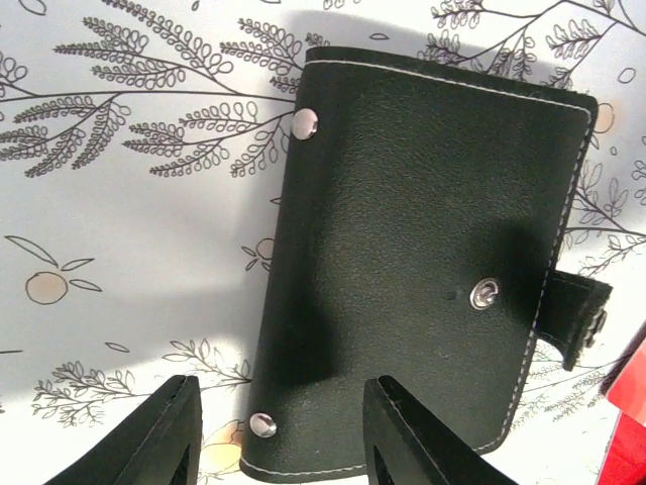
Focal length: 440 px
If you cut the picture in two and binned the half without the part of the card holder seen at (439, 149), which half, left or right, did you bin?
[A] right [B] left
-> B
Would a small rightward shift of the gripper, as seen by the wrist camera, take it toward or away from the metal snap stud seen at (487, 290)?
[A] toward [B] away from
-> A
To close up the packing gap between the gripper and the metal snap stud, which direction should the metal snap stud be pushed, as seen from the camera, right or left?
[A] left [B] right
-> A
